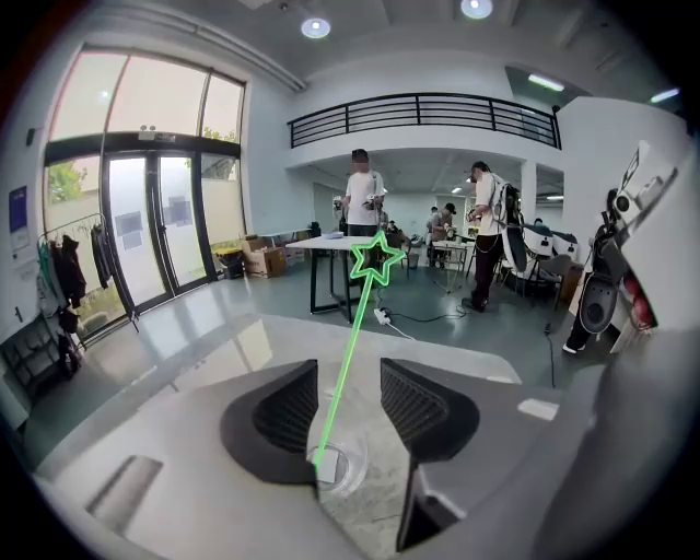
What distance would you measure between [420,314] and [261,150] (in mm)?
4189

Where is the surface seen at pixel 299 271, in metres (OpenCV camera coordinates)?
(-0.939, -0.146, 3.009)

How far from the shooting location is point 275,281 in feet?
8.36

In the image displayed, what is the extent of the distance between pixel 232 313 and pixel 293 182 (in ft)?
11.76

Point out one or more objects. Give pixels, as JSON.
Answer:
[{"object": "star stick", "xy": [345, 365]}, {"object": "clear cup", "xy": [343, 471]}]

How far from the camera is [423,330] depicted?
136.7cm

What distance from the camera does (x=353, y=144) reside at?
2.77 metres

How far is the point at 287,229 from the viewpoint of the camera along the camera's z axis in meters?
3.88

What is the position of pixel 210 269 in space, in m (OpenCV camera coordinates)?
(-2.542, -0.183, 2.503)

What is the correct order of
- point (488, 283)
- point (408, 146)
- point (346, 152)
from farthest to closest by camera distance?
point (346, 152)
point (408, 146)
point (488, 283)

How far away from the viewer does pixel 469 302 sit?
1.73 m

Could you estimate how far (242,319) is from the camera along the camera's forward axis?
0.37 meters

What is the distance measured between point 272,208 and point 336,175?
115.09 inches

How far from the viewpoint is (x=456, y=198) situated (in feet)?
18.08

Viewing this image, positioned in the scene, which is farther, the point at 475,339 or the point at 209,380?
the point at 475,339

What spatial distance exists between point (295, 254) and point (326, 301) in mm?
2054

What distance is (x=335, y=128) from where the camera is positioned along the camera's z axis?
285.1cm

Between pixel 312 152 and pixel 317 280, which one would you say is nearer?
pixel 317 280
